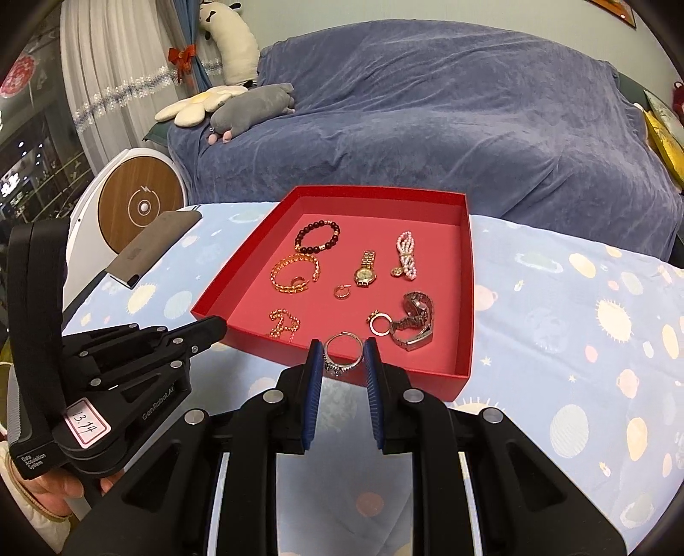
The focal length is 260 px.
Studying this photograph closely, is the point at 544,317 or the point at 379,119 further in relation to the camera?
the point at 379,119

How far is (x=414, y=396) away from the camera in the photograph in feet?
0.245

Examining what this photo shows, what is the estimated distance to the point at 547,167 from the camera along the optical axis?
1.753ft

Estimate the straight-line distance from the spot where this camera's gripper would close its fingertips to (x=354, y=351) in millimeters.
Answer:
91

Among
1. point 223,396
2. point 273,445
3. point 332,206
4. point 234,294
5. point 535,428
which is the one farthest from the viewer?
point 332,206

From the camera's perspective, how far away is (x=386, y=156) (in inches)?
28.11

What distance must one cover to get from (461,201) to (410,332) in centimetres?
18.5

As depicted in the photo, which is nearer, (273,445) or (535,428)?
(273,445)

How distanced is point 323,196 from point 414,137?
1.585 ft

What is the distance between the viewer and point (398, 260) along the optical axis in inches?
11.62

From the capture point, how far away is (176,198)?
3.258ft

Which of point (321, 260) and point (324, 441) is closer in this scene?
point (324, 441)

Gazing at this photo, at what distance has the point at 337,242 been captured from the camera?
0.334m

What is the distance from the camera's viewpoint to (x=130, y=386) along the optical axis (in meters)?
0.086

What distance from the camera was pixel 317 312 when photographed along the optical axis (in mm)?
261

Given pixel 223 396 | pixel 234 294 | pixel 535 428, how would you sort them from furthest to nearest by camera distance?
pixel 234 294
pixel 223 396
pixel 535 428

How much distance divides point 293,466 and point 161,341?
12.9 centimetres

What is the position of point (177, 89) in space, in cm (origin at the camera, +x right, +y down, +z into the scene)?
(-99.6, -113.5, 104.5)

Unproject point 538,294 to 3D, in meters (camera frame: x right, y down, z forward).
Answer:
(0.209, 0.018, 0.223)

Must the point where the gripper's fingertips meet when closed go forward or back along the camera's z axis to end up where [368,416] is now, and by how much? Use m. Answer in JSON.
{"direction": "forward", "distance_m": 0.051}

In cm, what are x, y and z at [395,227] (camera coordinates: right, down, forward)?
(7.0, -6.6, 33.8)

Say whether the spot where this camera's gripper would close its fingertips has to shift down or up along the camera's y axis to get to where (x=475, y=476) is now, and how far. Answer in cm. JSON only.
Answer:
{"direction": "down", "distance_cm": 1.9}

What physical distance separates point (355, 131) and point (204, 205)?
1.701 ft

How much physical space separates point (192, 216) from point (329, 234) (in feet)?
0.998

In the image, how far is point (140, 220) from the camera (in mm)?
842

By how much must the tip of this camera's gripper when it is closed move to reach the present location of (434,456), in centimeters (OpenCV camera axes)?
(2.1, 0.6, -8.0)

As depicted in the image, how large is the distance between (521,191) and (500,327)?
604 millimetres
